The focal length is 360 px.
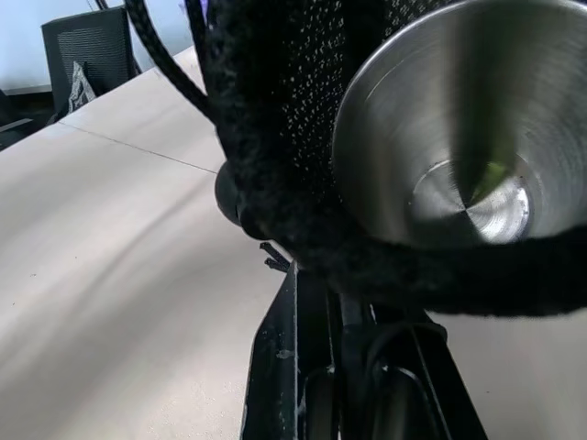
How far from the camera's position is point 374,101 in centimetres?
8.4

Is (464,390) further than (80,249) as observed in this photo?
No

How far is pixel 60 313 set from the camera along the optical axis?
0.765 feet

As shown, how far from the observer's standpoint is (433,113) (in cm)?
8.3

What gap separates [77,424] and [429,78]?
203mm

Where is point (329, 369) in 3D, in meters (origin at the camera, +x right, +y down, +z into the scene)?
(0.007, 0.025, 0.059)

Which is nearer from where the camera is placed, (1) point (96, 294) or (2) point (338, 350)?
(2) point (338, 350)

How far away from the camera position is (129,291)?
23.2 centimetres

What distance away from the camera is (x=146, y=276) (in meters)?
0.24

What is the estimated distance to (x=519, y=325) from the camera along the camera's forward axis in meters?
0.12

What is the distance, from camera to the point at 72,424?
0.554 ft

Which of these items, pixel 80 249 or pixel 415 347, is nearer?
pixel 415 347

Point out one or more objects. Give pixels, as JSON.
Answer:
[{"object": "thin cord", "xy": [160, 55]}, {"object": "metal cup", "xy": [468, 137]}]

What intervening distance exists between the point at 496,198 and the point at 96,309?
231 millimetres

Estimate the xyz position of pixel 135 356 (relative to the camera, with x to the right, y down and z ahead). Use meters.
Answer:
(-0.082, 0.072, 0.191)

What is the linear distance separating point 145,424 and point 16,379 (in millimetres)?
94

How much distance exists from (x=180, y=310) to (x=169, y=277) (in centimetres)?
3.2

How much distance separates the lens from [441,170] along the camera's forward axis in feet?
0.29
